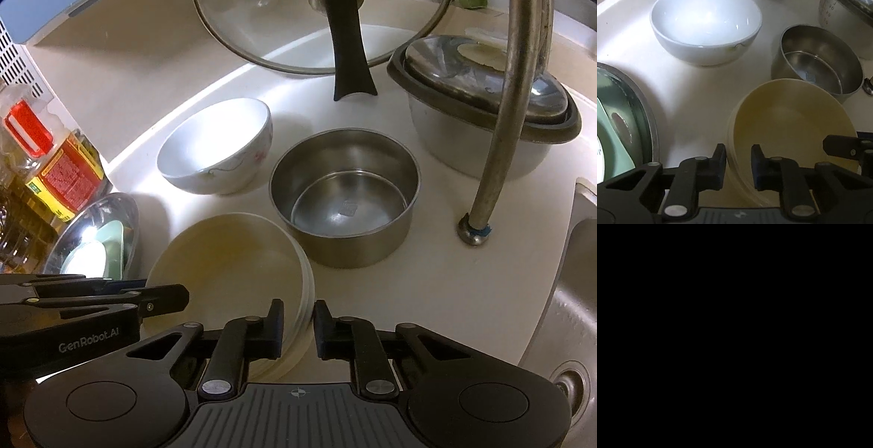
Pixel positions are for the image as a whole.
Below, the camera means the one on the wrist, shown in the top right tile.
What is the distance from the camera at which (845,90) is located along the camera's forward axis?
260mm

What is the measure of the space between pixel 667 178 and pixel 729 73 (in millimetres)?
185

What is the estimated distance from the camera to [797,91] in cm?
19.3

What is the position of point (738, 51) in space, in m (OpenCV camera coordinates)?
(0.004, -0.062, 0.217)

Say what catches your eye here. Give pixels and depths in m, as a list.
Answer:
- white ceramic bowl (706, 23): 0.267 m
- white countertop (693, 92): 0.239 m
- green square dish (597, 109): 0.195 m

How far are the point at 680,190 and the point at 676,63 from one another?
0.683 feet

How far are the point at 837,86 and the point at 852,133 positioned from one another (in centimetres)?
12.6

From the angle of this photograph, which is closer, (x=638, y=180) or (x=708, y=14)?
(x=638, y=180)

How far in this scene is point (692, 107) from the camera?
0.229 meters

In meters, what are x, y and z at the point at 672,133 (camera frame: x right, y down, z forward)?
(-0.063, 0.022, 0.212)

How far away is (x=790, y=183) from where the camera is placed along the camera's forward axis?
3.13 inches

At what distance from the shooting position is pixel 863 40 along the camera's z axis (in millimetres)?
276

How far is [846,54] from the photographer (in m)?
0.258

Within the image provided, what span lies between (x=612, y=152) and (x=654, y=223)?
156 millimetres

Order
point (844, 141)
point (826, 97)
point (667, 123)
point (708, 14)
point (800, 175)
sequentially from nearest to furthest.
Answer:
point (800, 175)
point (844, 141)
point (826, 97)
point (667, 123)
point (708, 14)

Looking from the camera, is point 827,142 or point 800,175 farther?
point 827,142

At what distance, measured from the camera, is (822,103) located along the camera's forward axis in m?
0.189

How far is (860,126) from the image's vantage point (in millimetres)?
250
